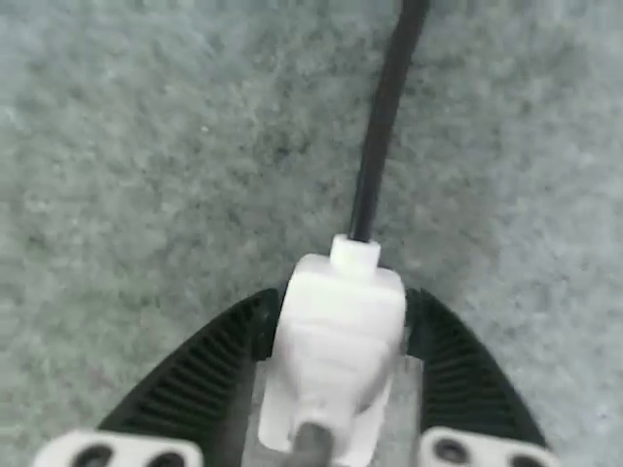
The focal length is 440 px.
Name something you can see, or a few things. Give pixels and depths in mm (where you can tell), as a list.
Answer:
- black cord [384, 127]
- grey tabletop [117, 147]: 129 mm
- white connector [337, 360]: 105 mm

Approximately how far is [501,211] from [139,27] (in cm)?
11.8

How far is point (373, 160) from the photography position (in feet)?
0.41

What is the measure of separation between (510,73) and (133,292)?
5.13 inches

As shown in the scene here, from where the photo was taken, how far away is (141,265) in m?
0.14

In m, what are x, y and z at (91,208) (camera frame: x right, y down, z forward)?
(-0.064, -0.006, 0.133)

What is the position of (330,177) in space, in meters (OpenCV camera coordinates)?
(0.007, -0.016, 0.133)

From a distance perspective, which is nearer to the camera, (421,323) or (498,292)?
(421,323)

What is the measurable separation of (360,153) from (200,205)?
5.1 centimetres

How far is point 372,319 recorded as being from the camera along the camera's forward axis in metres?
0.11

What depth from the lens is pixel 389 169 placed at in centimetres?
13.3

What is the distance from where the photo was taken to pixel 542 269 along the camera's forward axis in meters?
0.14

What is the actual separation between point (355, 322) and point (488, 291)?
0.06 m

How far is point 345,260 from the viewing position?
0.12 m

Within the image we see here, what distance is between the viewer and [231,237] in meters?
0.14

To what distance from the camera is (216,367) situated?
0.318 feet
